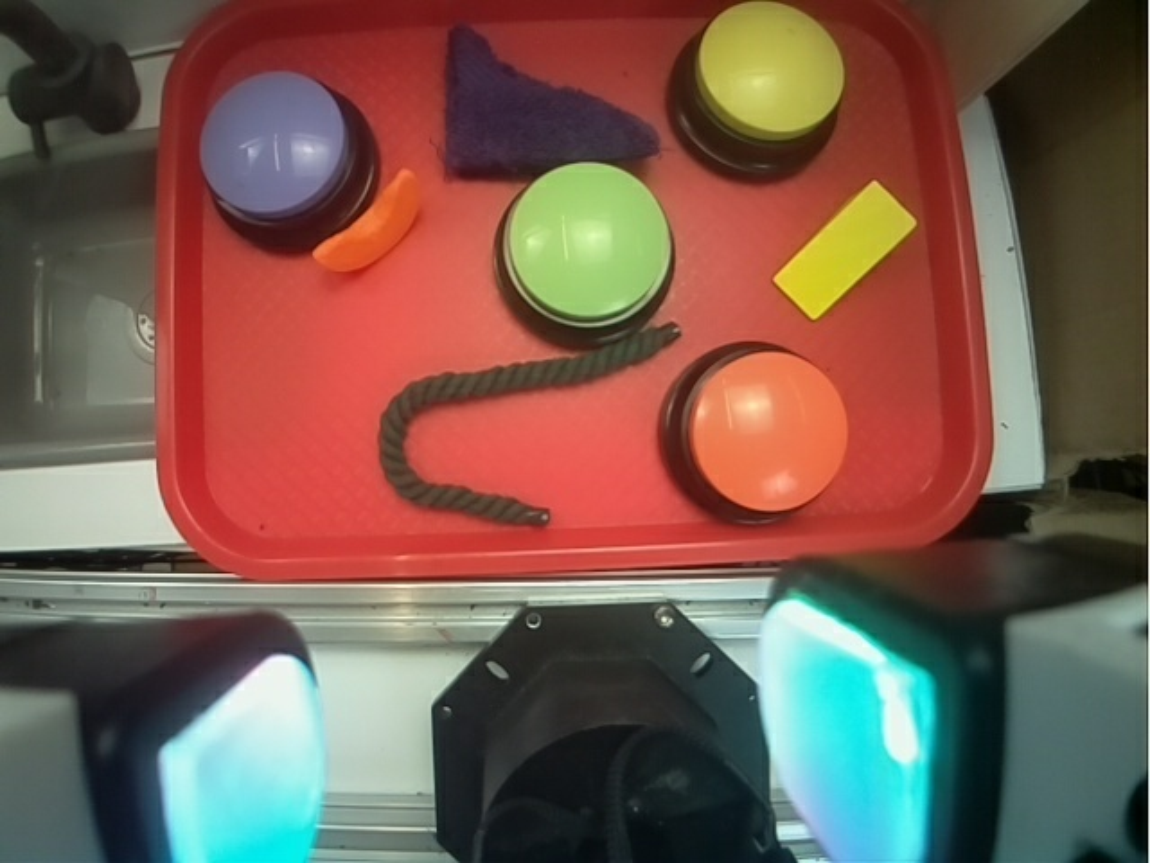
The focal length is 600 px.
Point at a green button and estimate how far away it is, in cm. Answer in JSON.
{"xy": [588, 245], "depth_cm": 26.9}
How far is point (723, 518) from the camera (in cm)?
29.5
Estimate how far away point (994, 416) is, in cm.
30.3
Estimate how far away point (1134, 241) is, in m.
0.252
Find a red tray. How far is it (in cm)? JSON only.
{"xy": [236, 513], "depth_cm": 29.3}
